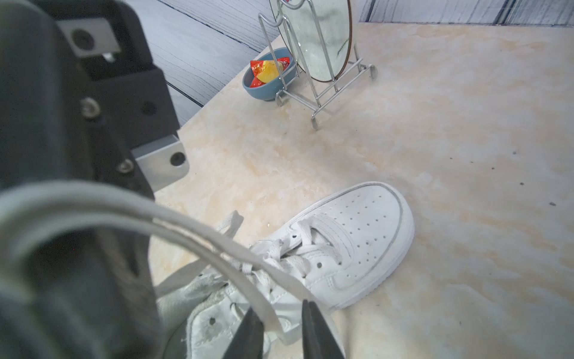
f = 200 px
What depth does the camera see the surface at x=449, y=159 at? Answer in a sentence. The distance from the camera to the surface at x=449, y=159 is 21.1 cm.
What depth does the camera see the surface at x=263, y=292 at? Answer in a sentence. The distance from the camera to the surface at x=263, y=292 is 13.6 cm.
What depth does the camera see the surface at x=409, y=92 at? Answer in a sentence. The distance from the camera to the surface at x=409, y=92 is 27.4 cm.
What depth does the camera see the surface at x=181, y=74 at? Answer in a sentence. The distance from the camera to the surface at x=181, y=74 is 53.7 cm.
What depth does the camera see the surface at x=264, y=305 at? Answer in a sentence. The distance from the camera to the surface at x=264, y=305 is 9.0 cm.
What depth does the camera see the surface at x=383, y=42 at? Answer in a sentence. The distance from the camera to the surface at x=383, y=42 is 35.0 cm.
